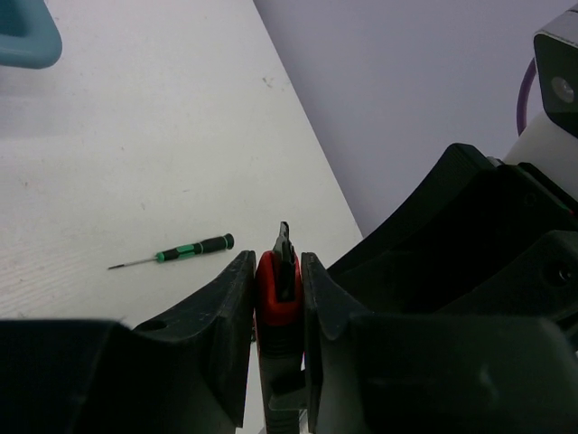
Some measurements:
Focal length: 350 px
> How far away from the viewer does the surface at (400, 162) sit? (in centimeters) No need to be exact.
71
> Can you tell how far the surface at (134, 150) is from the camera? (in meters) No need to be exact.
0.37
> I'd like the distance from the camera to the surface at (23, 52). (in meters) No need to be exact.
0.22
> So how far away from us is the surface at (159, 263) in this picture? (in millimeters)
348
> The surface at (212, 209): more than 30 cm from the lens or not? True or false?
True.
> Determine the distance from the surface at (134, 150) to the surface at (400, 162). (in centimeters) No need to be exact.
52
